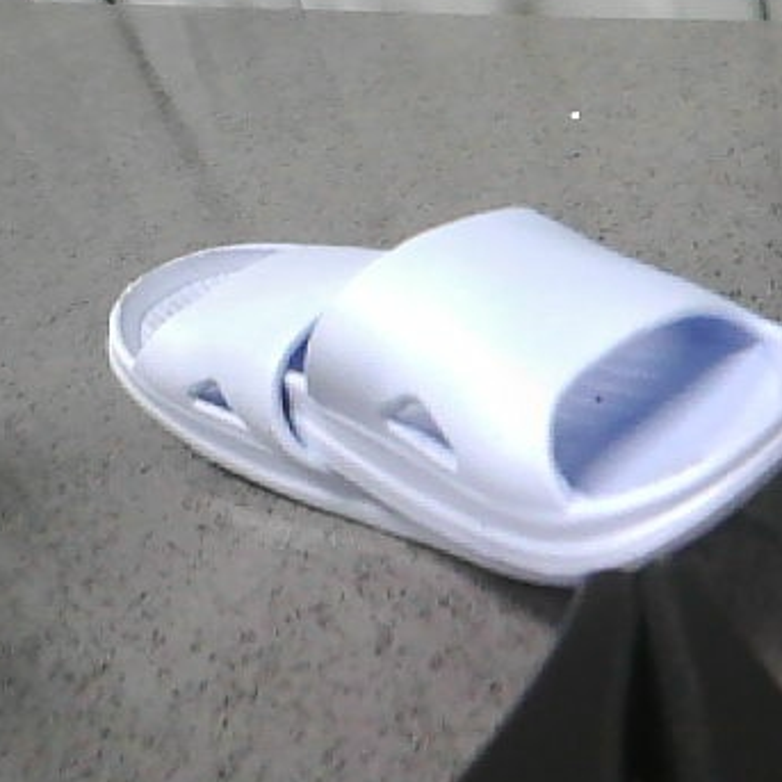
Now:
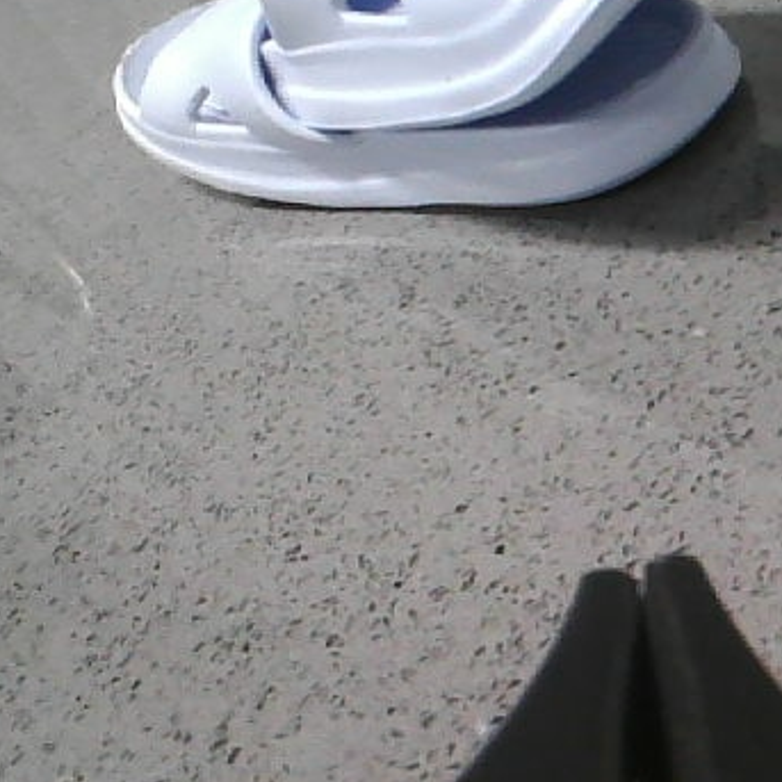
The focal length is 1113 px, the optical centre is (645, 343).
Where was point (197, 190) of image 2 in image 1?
[177, 444]
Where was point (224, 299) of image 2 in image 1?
[196, 589]
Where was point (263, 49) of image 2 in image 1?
[288, 377]
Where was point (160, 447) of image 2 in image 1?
[118, 764]
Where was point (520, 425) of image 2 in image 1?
out of view
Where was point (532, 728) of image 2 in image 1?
on the gripper
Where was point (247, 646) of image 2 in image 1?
out of view
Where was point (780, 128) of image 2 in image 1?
[754, 545]
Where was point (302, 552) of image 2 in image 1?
out of view
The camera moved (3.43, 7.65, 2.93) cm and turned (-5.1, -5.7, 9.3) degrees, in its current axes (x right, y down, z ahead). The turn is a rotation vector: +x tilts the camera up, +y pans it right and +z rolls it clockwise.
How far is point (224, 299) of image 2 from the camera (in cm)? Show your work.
Match in image 1: (196, 589)
Lens distortion: small
Corrected for the turn = (196, 589) rotated by (5.1, 5.7, -9.3) degrees = (361, 538)
Disparity in y = 538 - 299 = 239 px
Pixels from centre = 538 - 343 = 195 px
Depth = (focal length * move down - pixels from centre * move ahead) / disparity = (1113 * 7.65 - 195 * 2.93) / 239 = (8514.45 - 571.35) / 239 = 7943.1 / 239 = 33.2 cm
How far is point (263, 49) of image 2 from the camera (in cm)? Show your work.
Match in image 1: (288, 377)
Lens distortion: small
Corrected for the turn = (288, 377) rotated by (5.1, 5.7, -9.3) degrees = (408, 326)
Disparity in y = 326 - 49 = 277 px
Pixels from centre = 326 - 343 = -17 px
Depth = (focal length * move down - pixels from centre * move ahead) / disparity = (1113 * 7.65 - (-17) * 2.93) / 277 = (8514.45 - (-49.81)) / 277 = 8564.26 / 277 = 30.9 cm
